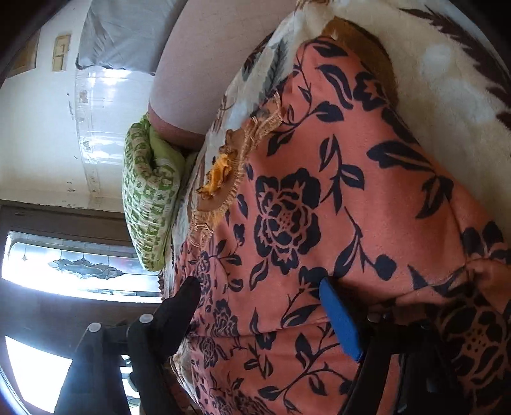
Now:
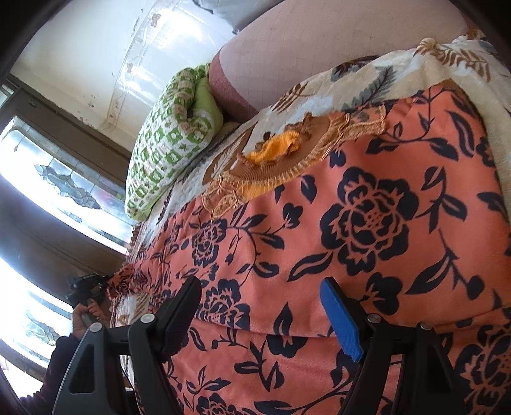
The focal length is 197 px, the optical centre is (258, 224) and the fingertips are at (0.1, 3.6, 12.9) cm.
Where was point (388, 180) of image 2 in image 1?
[289, 176]
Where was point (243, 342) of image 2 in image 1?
[244, 345]
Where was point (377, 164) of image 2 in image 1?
[277, 163]
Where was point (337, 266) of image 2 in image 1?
[274, 269]
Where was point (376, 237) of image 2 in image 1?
[291, 235]
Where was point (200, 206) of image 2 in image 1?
[189, 244]
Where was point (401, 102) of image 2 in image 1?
[289, 79]
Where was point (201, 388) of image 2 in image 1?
[232, 389]
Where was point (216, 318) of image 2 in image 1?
[222, 331]
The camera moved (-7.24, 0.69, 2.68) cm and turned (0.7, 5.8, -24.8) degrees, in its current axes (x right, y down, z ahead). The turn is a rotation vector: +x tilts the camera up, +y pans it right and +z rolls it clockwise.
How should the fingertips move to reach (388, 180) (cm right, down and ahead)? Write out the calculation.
Same point in image 1: (289, 176)
Lens distortion: too large to triangulate
Depth by eye: about 11.6 cm
Right of the camera: about 9.3 cm
Down from the camera: about -3.2 cm
Offset = (right, down, depth) - fingertips = (9.3, -3.2, 11.6) - (0.1, 3.6, 12.9) = (9.2, -6.8, -1.3) cm
Between the fingers? no
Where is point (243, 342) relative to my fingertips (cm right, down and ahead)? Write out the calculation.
Same point in image 1: (244, 345)
Lens distortion: too large to triangulate
Depth by eye: about 14.8 cm
Right of the camera: about -1.3 cm
Down from the camera: about 10.2 cm
Offset = (right, down, depth) - fingertips = (-1.3, 10.2, 14.8) - (0.1, 3.6, 12.9) = (-1.4, 6.6, 1.9) cm
Between the fingers? no
